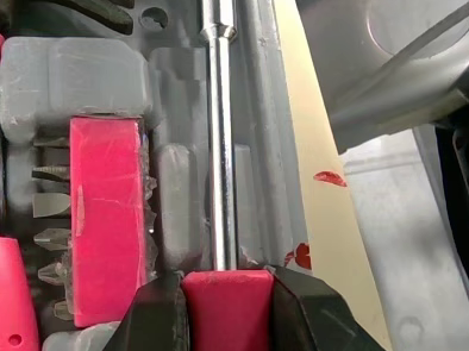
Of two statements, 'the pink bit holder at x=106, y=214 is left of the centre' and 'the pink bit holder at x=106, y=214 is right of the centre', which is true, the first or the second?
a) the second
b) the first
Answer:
b) the first
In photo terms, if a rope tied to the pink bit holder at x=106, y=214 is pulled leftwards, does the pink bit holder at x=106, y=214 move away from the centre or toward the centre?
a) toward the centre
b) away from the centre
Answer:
b) away from the centre
